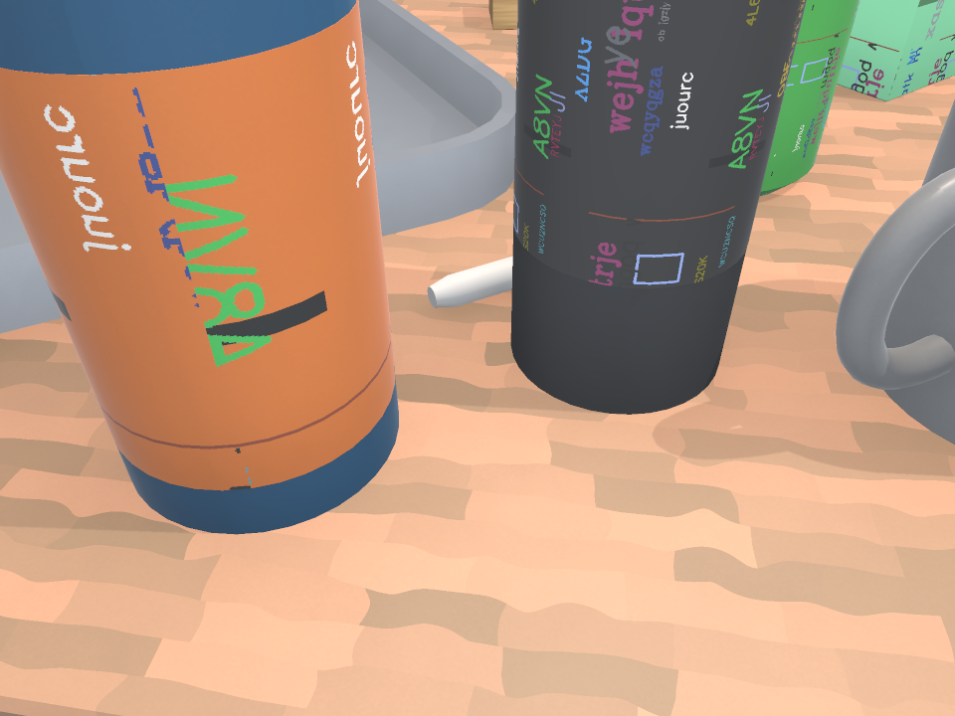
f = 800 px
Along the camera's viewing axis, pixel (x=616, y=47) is 15.2 cm out.
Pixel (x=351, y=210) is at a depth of 15.1 cm.
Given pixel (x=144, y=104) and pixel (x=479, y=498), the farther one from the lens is pixel (x=479, y=498).
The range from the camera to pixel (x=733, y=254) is 18.9 cm.
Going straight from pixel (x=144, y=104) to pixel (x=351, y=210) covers 4.3 cm.
